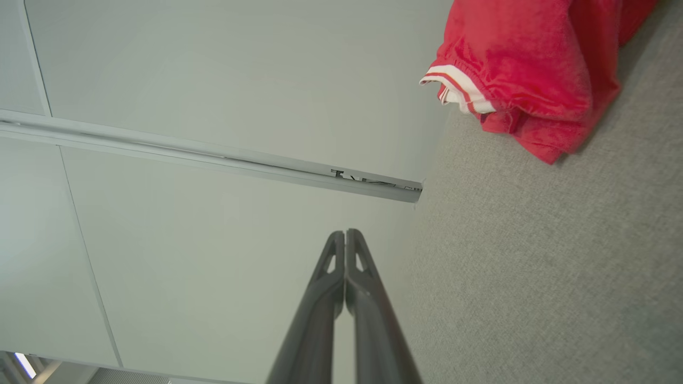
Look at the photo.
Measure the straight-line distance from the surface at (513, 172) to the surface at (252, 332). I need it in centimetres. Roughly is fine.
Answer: 107 centimetres
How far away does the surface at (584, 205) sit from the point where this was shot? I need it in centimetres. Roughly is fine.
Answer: 15 centimetres
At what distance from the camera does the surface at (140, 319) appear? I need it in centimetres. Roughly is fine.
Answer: 99 centimetres
